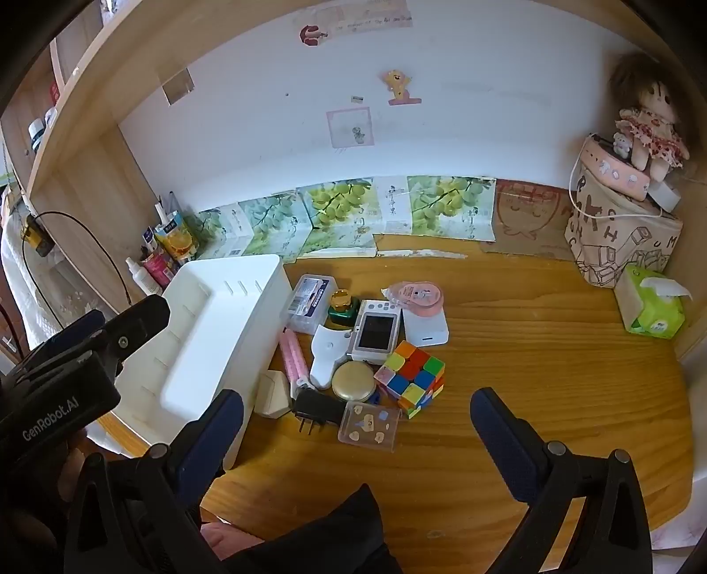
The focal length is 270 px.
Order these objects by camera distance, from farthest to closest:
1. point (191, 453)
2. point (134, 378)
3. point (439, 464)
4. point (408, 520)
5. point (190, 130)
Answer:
point (190, 130) → point (134, 378) → point (439, 464) → point (408, 520) → point (191, 453)

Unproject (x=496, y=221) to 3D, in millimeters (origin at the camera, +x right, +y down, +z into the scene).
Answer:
(265, -171, 451)

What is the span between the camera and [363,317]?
0.360 m

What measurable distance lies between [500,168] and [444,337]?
0.997ft

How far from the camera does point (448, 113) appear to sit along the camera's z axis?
317 millimetres

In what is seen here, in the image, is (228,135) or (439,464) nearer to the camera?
(439,464)

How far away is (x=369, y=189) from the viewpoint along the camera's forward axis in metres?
0.463

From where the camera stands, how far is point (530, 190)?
377mm

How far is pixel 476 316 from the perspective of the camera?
1.162 feet

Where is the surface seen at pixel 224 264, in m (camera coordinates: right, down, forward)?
(-0.230, -0.082, 0.427)

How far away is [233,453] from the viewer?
285 millimetres

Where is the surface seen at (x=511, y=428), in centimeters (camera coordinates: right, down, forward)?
(5.1, 3.9, 7.4)

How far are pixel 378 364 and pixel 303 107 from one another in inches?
16.43

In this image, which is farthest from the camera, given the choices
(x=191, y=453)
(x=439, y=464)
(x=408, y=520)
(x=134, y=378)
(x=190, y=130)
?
(x=190, y=130)

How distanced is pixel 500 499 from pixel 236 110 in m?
0.689

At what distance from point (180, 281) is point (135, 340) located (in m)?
0.422

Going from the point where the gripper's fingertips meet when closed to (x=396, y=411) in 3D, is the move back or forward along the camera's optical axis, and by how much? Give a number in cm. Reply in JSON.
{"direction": "forward", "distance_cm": 14.3}

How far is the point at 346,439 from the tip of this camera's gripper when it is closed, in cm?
16.8

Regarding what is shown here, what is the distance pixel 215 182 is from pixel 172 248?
20.2 centimetres

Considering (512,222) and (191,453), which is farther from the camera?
(512,222)

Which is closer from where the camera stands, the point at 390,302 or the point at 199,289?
the point at 390,302

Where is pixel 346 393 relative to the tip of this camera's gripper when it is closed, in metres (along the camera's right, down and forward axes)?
(-0.015, 0.059, 0.179)

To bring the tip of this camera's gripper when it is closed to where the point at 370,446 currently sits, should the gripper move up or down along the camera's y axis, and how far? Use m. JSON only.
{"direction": "down", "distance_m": 0.103}

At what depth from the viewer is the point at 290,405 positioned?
313 millimetres

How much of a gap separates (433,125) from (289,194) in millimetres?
300

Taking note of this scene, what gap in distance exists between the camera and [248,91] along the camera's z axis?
324 mm

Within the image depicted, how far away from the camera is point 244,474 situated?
27.9 cm
